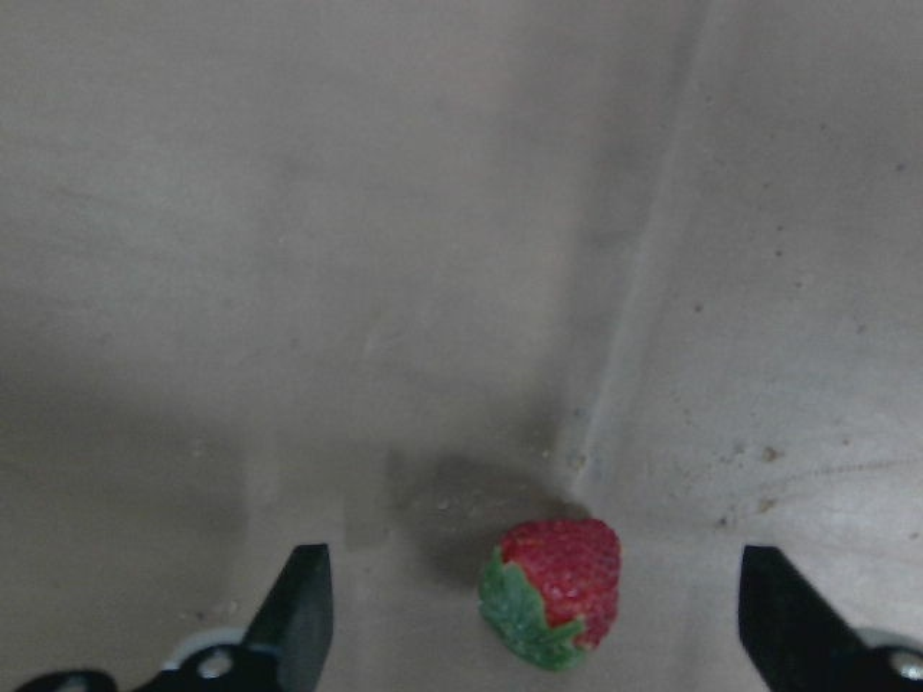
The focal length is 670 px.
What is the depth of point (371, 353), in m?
0.16
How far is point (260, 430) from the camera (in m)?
0.16
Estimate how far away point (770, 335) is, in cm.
17.4
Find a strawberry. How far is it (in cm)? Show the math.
Position in the image: (550, 584)
Edges: (480, 594), (616, 594)
Span in the image = 616 - 480 = 136 px
True span ~ 3.2 cm
Distance = focal length * true span / span in the image = 670 * 3.2 / 136 = 15.8 cm
